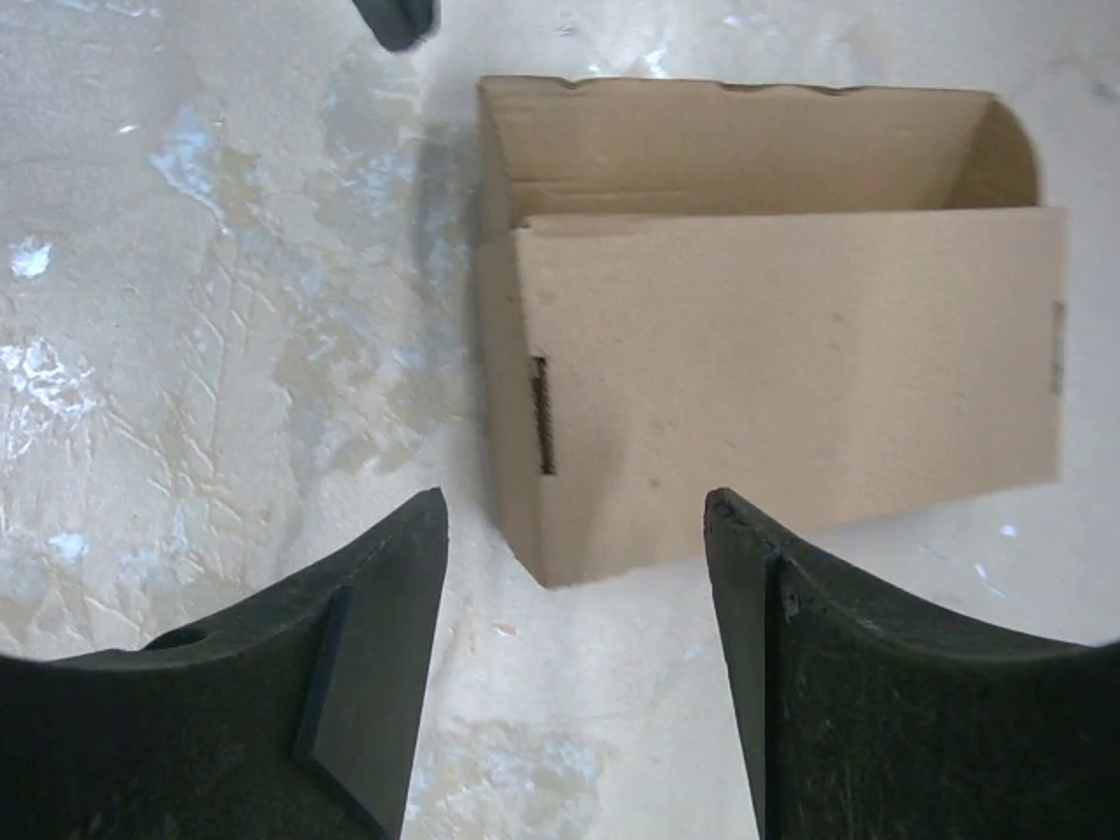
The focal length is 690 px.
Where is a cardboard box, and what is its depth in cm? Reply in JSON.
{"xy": [788, 296], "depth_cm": 18.4}
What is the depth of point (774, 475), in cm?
19.1
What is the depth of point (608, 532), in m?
0.18
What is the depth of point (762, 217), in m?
0.18
